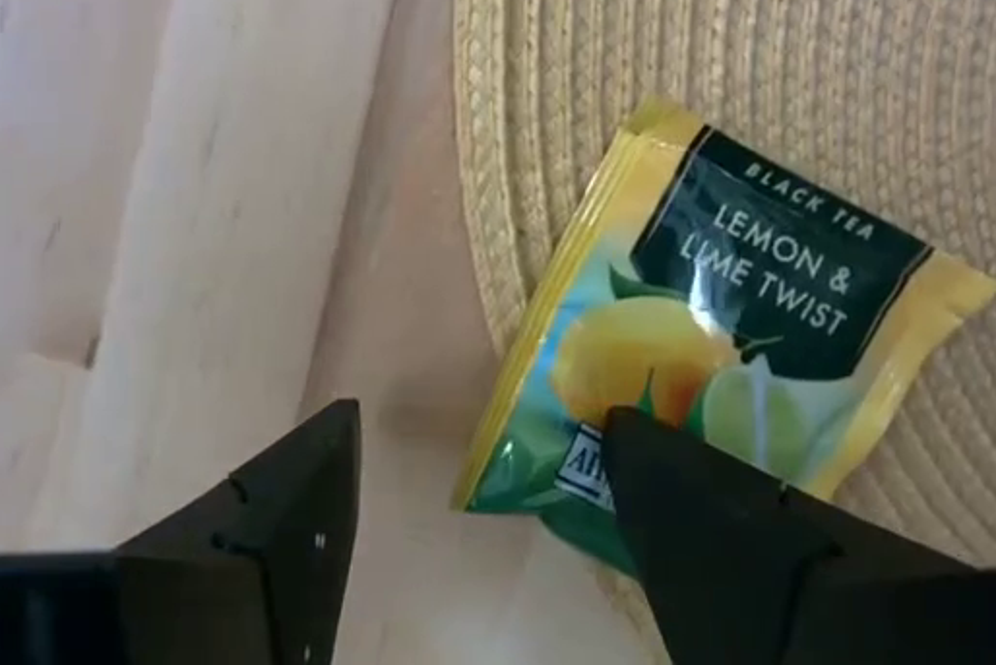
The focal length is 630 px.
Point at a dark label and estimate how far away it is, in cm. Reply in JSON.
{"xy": [781, 260], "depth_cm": 9.7}
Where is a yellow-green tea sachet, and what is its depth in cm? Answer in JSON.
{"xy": [743, 309], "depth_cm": 9.8}
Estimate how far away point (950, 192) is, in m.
0.100
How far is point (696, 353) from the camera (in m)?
0.099
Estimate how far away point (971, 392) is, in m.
0.106
